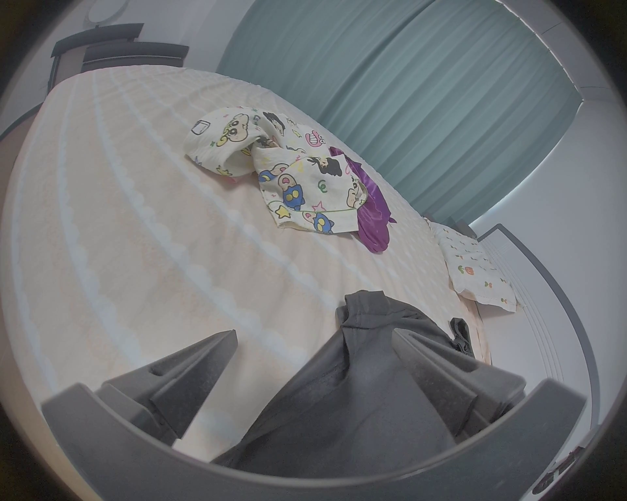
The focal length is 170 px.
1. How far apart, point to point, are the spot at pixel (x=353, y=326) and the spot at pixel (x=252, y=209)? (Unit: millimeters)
Around 186 mm, point to point.
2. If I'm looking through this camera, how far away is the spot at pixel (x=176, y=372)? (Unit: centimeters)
Its depth is about 4.4 cm.
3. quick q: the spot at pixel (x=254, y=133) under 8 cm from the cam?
no
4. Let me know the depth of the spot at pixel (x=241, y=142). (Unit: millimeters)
Maybe 170 mm.
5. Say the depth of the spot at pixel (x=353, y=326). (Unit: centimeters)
Around 17.3 cm.
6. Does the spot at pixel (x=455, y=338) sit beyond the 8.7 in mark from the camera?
yes
